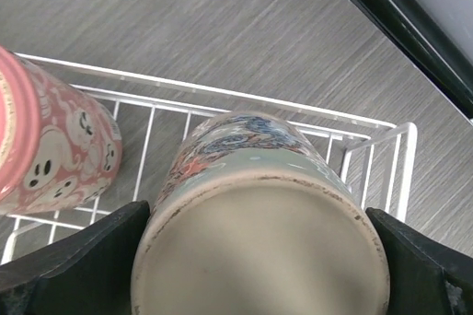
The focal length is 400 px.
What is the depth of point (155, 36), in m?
0.340
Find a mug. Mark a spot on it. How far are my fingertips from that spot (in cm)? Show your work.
Where the fingertips would meet: pixel (254, 216), depth ~ 14.9 cm
Mug: pixel (261, 278), depth ~ 10.7 cm
Forward = object depth - fingertip depth = 10.7 - 14.9 = -4.2 cm
Right of the fingertips ~ 0.3 cm
Down from the fingertips ~ 1.2 cm
Total distance = sqrt(forward**2 + right**2 + down**2) = sqrt((-4.2)**2 + 0.3**2 + 1.2**2) = 4.4 cm
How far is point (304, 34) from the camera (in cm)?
34.4
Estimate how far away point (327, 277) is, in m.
0.108
